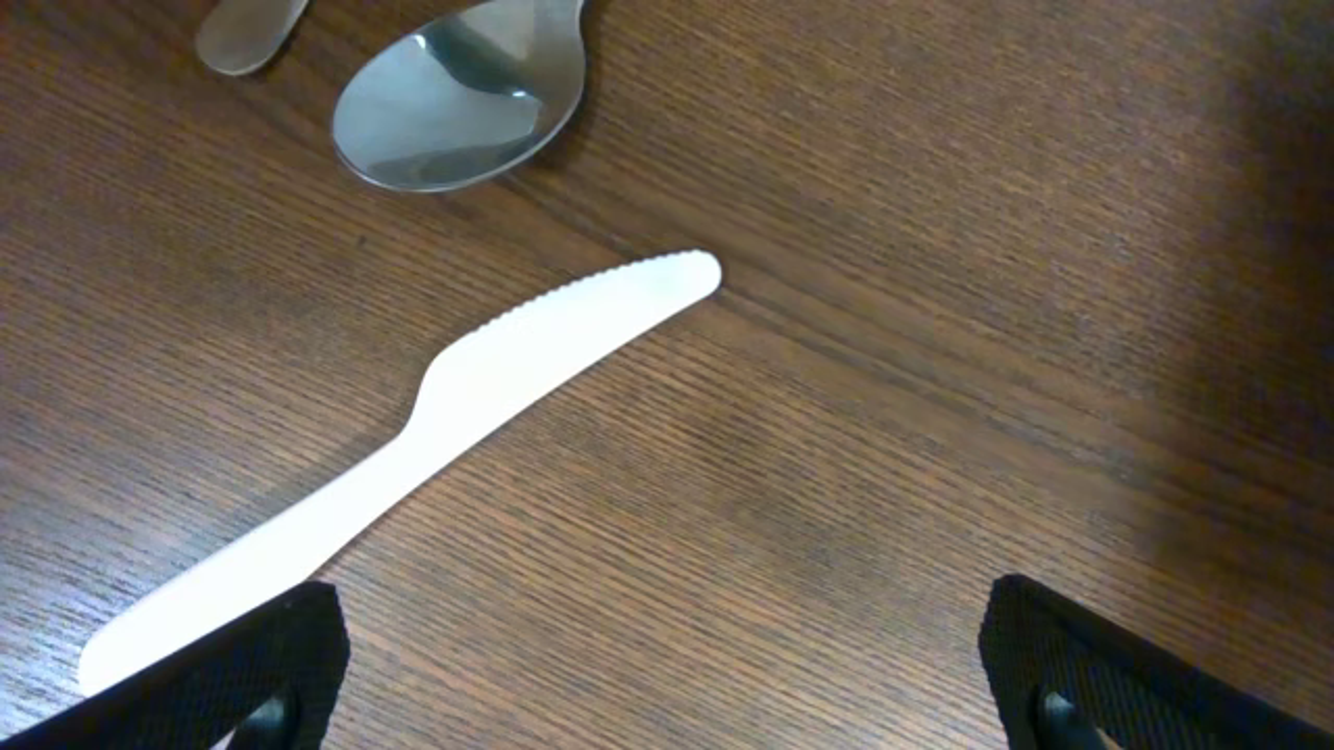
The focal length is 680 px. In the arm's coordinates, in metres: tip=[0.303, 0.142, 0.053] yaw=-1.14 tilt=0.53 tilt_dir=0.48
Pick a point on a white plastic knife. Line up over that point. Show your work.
White plastic knife: pixel (530, 351)
Where the gripper would land: (673, 539)
Error right in the picture ≈ -0.034 m
Error up in the picture ≈ 0.044 m
Picture right, in the arm's axes = (cos(yaw), sin(yaw)) = (cos(-1.14), sin(-1.14)) = (0.418, -0.909)
Picture up, in the arm's axes = (-sin(yaw), cos(yaw)) = (0.909, 0.418)
Move = error right × picture right + error up × picture up = -0.034 × (0.418, -0.909) + 0.044 × (0.909, 0.418) = (0.026, 0.049) m
New position = tip + move = (0.303, 0.142) + (0.026, 0.049) = (0.329, 0.191) m
Distance to move = √(0.026² + 0.049²) = 0.055 m
Already lined up (within 0.02 m)? 0.055 ≥ 0.02, so no
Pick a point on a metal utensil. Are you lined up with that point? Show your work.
Metal utensil: pixel (230, 42)
Where the gripper would land: (673, 539)
Error right in the picture ≈ -0.112 m
Error up in the picture ≈ 0.121 m
Picture right, in the arm's axes = (cos(yaw), sin(yaw)) = (cos(-1.14), sin(-1.14)) = (0.418, -0.909)
Picture up, in the arm's axes = (-sin(yaw), cos(yaw)) = (0.909, 0.418)
Move = error right × picture right + error up × picture up = -0.112 × (0.418, -0.909) + 0.121 × (0.909, 0.418) = (0.063, 0.152) m
New position = tip + move = (0.303, 0.142) + (0.063, 0.152) = (0.366, 0.294) m
Distance to move = √(0.063² + 0.152²) = 0.165 m
Lined up (within 0.02 m)? 0.165 ≥ 0.02, so no
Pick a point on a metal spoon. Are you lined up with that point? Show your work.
Metal spoon: pixel (461, 101)
Where the gripper would land: (673, 539)
Error right in the picture ≈ -0.048 m
Error up in the picture ≈ 0.098 m
Picture right, in the arm's axes = (cos(yaw), sin(yaw)) = (cos(-1.14), sin(-1.14)) = (0.418, -0.909)
Picture up, in the arm's axes = (-sin(yaw), cos(yaw)) = (0.909, 0.418)
Move = error right × picture right + error up × picture up = -0.048 × (0.418, -0.909) + 0.098 × (0.909, 0.418) = (0.069, 0.085) m
New position = tip + move = (0.303, 0.142) + (0.069, 0.085) = (0.372, 0.227) m
Distance to move = √(0.069² + 0.085²) = 0.109 m
Lined up (within 0.02 m)? 0.109 ≥ 0.02, so no
